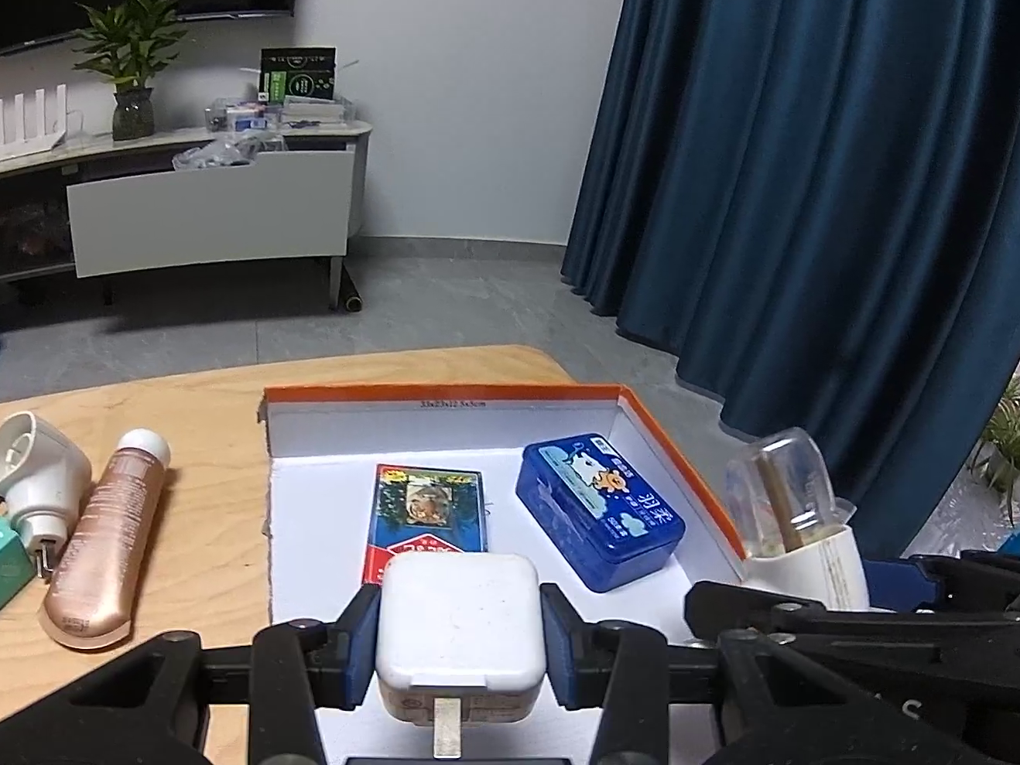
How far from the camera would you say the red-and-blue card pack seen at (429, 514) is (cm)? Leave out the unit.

28.9

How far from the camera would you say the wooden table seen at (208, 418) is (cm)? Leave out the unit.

35.6

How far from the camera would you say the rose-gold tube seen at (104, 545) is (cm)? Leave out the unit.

23.9

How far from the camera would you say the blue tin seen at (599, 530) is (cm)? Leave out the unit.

27.9

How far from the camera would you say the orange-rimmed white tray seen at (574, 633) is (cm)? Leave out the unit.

11.4

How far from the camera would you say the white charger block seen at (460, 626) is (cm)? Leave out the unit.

12.9

